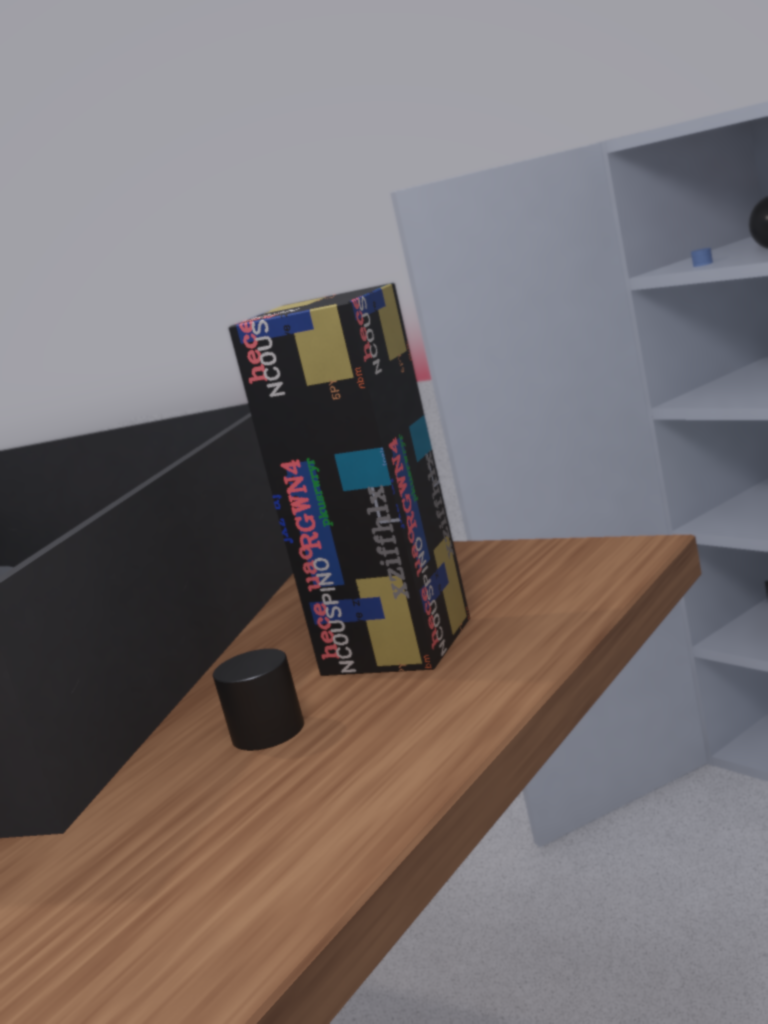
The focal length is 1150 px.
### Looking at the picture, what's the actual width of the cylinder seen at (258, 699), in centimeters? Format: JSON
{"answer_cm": 3.7}

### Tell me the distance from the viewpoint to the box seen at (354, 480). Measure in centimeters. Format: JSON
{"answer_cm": 59.4}

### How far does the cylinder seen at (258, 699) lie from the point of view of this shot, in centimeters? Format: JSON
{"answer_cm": 56.2}

